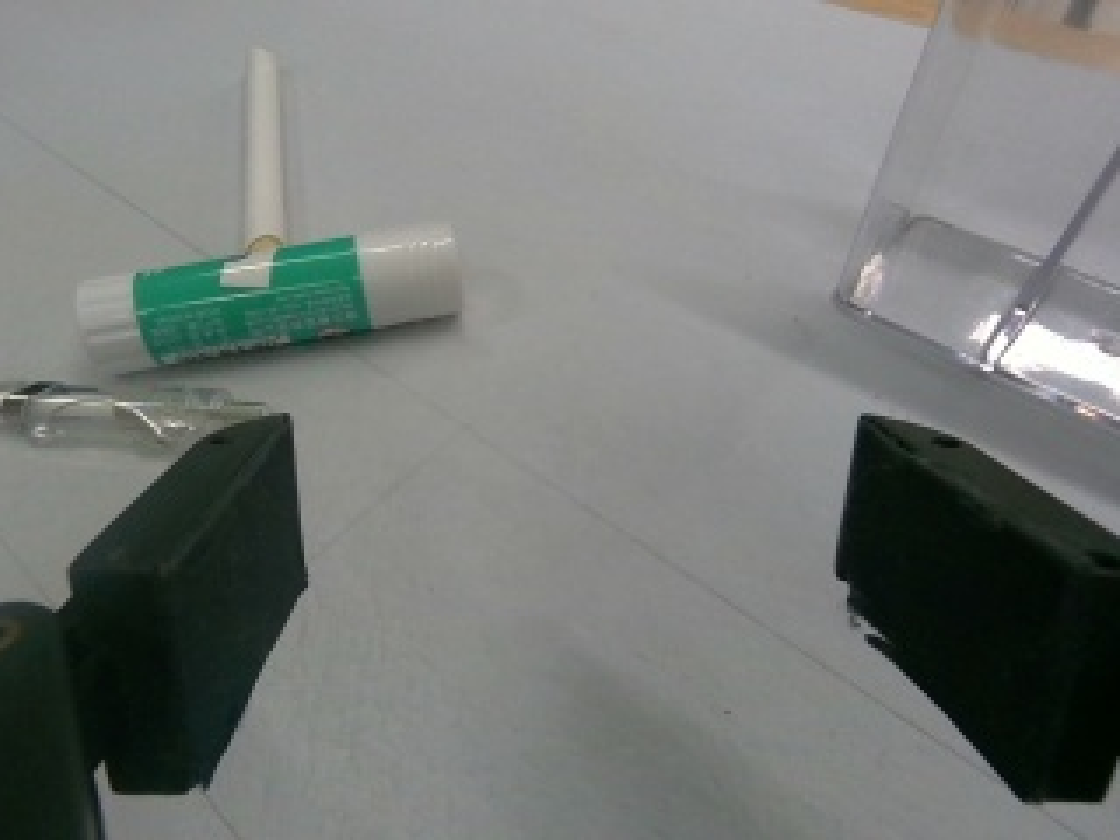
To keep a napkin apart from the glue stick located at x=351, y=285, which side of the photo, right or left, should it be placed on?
Right
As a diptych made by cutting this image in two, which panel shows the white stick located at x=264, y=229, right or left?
Left
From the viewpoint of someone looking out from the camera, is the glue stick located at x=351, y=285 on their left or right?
Left
